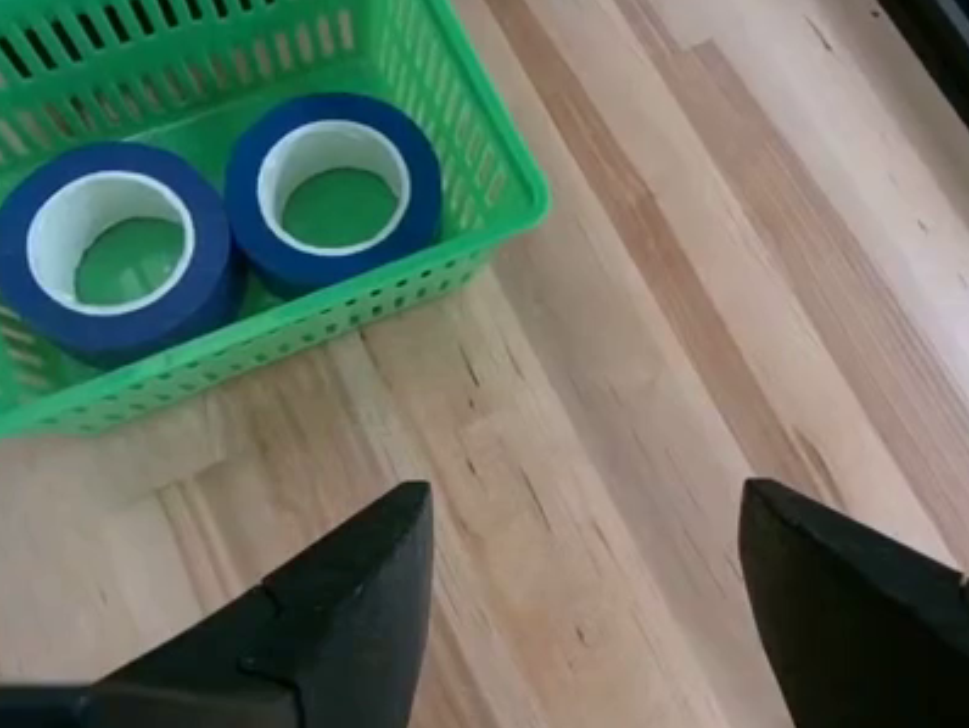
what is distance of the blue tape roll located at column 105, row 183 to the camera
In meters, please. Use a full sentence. In camera coordinates, the blue tape roll located at column 105, row 183 has a depth of 0.219 m.
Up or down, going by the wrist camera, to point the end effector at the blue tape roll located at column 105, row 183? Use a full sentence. In the camera picture, the jaws need to travel toward the blue tape roll located at column 105, row 183 by going up.
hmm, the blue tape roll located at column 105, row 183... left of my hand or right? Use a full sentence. With respect to the fingers, the blue tape roll located at column 105, row 183 is located on the left.
